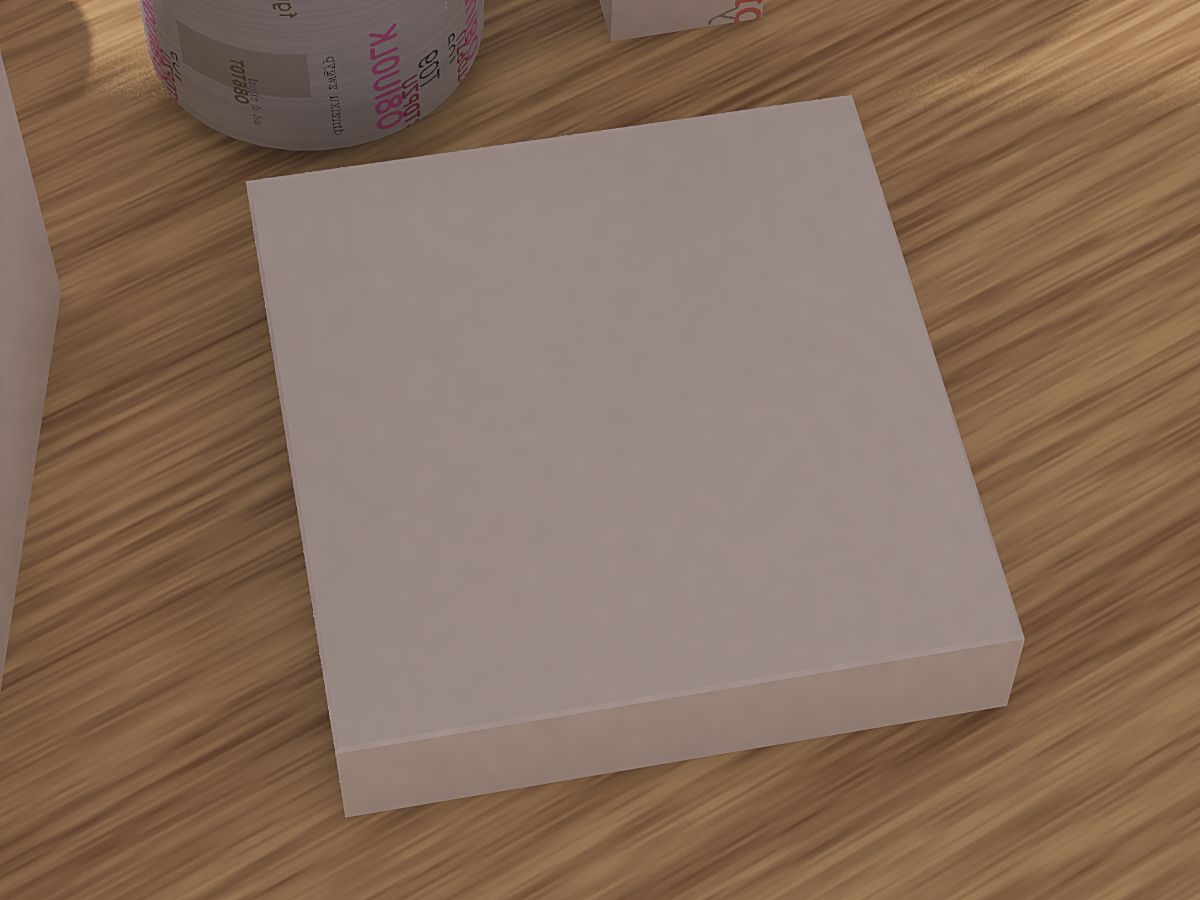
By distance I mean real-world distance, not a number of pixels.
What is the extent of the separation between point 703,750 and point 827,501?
5.4 centimetres

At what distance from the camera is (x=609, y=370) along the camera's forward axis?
0.561 meters

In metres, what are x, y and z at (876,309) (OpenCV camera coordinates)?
(0.057, -0.029, 0.570)

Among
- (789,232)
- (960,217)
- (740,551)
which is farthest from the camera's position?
(960,217)

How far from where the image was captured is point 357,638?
52.6cm

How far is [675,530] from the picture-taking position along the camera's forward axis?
1.772 feet

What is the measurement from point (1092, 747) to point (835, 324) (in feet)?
0.326

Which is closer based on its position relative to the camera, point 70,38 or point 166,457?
point 166,457

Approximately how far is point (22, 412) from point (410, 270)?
0.084m

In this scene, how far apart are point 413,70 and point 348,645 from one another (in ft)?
0.485

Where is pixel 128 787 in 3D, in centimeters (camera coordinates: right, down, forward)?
(-9.1, 6.5, 54.0)

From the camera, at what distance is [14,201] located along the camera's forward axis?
0.557 meters

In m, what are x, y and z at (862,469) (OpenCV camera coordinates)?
(0.052, 0.004, 0.548)

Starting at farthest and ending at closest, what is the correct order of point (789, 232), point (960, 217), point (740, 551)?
point (960, 217) → point (789, 232) → point (740, 551)

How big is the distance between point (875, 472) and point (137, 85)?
0.204 metres

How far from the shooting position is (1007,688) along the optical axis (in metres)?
0.544

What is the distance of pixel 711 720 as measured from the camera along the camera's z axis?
53.1 cm

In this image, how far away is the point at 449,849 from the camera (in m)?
0.533

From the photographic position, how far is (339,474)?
1.793 feet

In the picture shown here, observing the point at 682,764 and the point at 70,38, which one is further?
the point at 70,38

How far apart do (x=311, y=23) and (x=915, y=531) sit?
0.550 feet

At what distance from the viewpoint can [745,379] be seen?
0.560 metres

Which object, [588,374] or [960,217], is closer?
[588,374]
